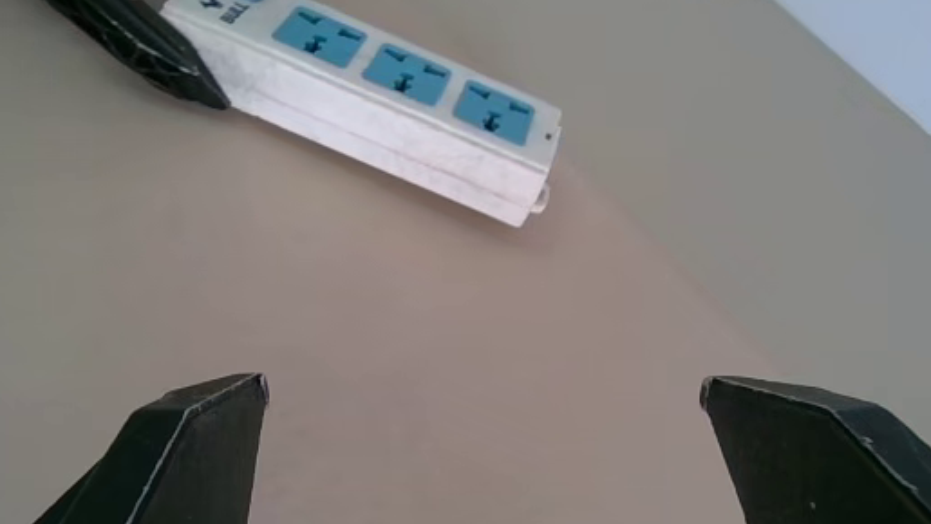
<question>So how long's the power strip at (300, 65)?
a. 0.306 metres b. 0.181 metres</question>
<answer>b.</answer>
